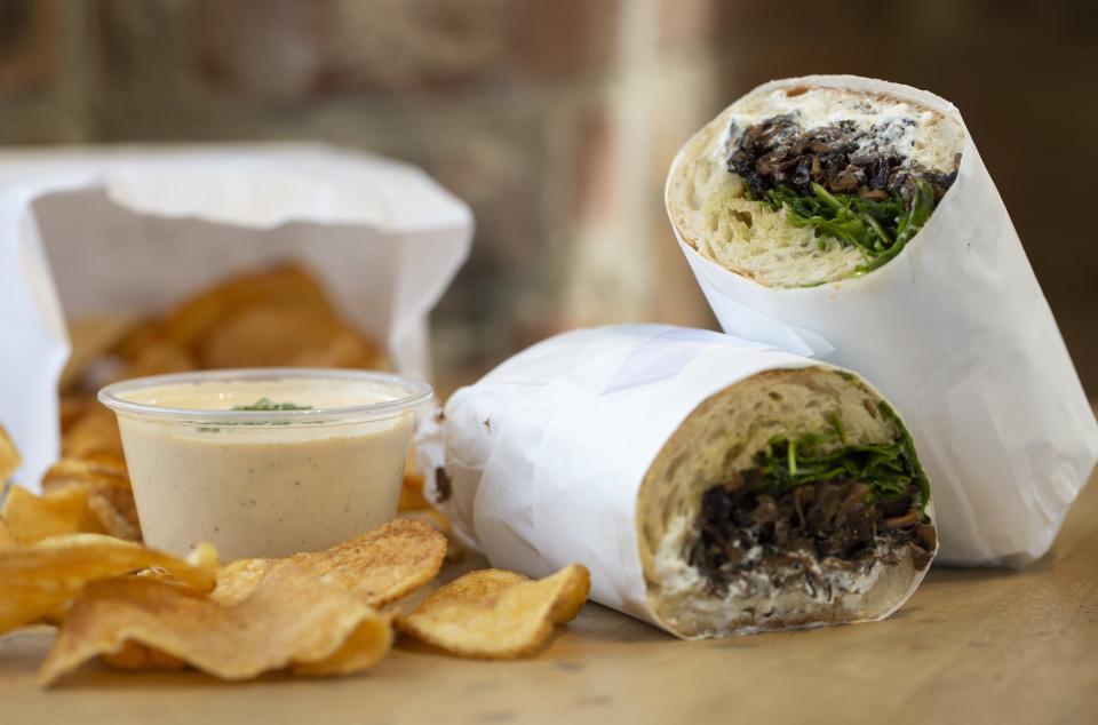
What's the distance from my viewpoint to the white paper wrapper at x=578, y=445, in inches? about 18 inches
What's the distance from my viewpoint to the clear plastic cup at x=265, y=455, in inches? about 19 inches
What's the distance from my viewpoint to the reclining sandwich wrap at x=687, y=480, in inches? about 17 inches
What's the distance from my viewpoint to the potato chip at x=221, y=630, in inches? about 16 inches
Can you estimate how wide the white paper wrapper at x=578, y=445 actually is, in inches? about 3 inches
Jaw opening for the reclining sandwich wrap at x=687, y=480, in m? about 0.07 metres
